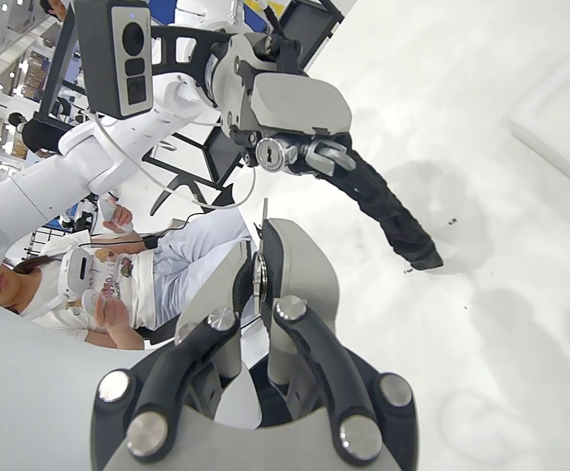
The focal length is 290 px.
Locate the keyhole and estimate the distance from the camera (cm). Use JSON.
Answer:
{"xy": [269, 153], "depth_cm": 16.5}

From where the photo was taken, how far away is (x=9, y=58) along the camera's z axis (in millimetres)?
3870

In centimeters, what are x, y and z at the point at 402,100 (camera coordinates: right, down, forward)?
(18.6, -21.5, 45.9)

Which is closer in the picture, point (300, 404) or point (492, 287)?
point (300, 404)

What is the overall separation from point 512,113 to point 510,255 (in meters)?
0.156

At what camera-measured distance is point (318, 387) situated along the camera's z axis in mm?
71

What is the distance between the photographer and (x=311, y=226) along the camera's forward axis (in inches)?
20.92

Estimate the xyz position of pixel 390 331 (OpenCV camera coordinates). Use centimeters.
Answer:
(14.2, 13.2, 39.0)

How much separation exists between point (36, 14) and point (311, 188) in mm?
6839

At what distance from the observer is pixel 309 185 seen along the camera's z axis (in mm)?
555

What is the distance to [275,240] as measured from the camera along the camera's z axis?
0.362 feet

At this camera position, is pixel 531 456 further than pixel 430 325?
No

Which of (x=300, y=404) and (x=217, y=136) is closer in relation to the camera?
(x=300, y=404)

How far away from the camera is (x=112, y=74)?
16.2cm

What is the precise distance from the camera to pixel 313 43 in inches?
39.13

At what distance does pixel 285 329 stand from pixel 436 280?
0.344 metres

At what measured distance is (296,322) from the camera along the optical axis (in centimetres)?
8.1

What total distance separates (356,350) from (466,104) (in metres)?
0.376
